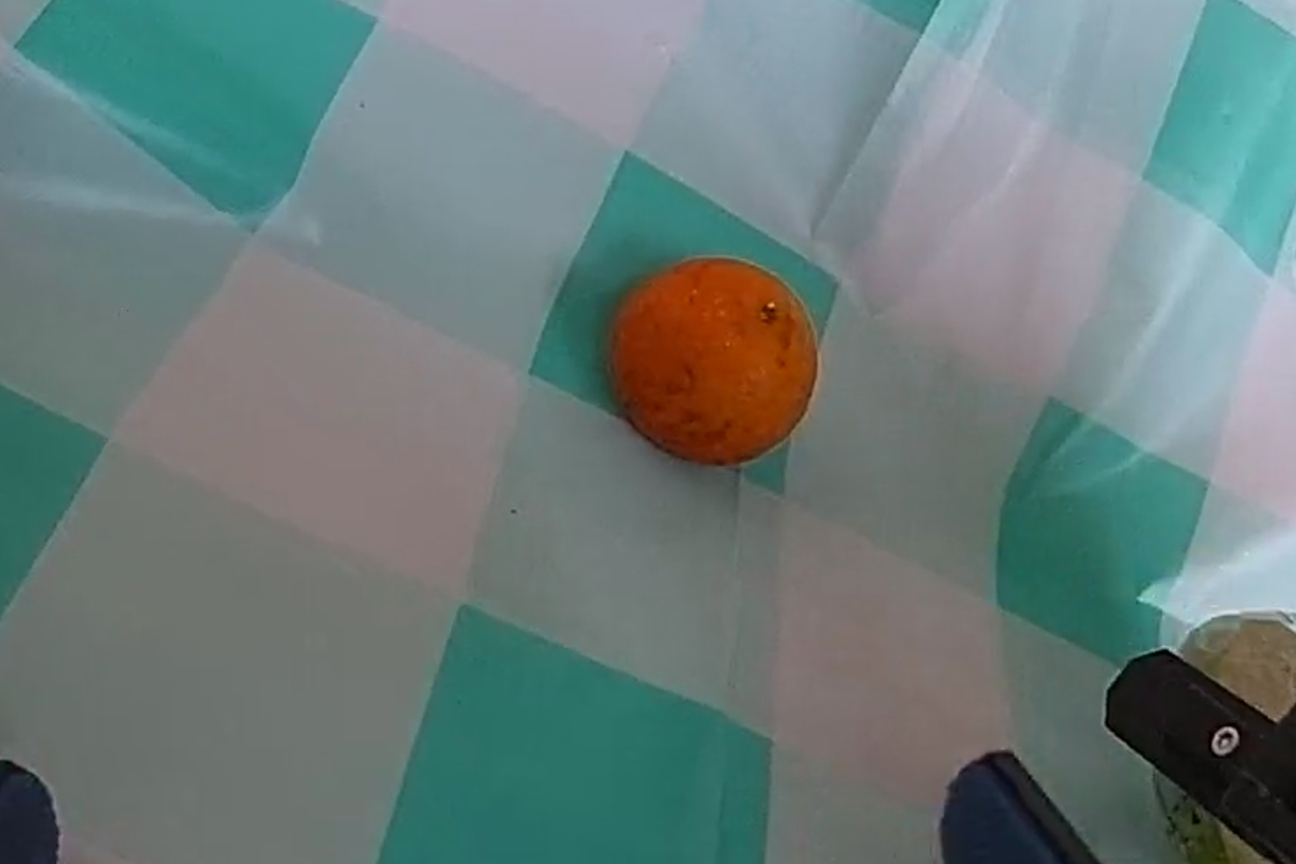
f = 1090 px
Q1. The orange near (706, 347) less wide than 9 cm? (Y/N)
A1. Y

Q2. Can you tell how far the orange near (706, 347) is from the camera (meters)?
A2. 0.182 m from the camera.

